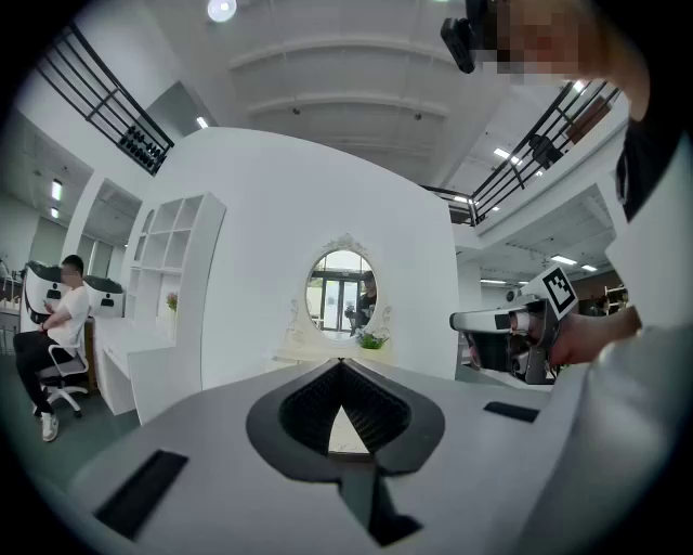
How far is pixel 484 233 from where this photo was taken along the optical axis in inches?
104.18

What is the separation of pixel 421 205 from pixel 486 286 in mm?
4963

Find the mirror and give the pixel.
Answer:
[340, 289]

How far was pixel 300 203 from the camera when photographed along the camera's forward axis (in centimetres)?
117.7

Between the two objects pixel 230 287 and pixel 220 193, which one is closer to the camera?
pixel 230 287

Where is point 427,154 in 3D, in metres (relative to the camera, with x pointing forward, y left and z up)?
(4.261, -2.701, 4.030)

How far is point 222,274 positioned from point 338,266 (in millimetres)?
907

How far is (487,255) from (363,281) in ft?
12.605

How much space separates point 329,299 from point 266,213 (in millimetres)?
850

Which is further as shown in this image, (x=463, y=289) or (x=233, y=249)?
(x=463, y=289)

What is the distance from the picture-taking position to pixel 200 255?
99.6 cm

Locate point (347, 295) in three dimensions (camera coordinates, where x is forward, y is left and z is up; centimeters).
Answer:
(104.3, -1.6, -11.4)

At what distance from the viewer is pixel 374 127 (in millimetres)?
3727

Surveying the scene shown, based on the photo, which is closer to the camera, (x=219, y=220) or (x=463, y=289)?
(x=219, y=220)

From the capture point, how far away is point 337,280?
1.061 metres

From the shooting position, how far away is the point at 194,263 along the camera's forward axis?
3.080 feet

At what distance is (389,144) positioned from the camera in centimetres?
427.2

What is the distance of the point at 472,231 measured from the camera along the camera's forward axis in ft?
9.307
